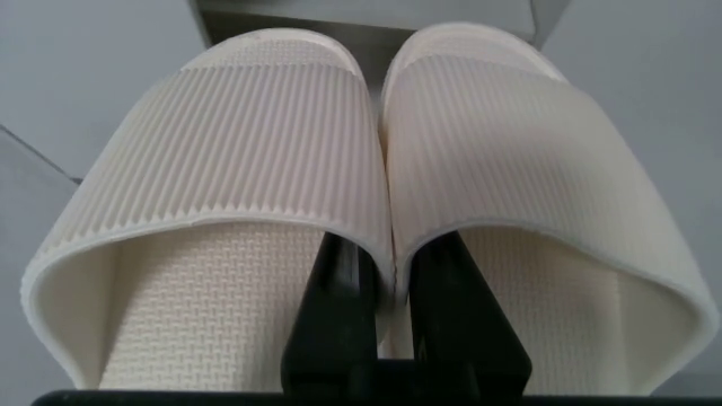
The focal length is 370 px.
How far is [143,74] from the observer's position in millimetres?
273

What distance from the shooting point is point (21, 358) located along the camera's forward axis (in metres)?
0.515

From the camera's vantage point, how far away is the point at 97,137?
349 mm

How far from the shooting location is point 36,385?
501mm
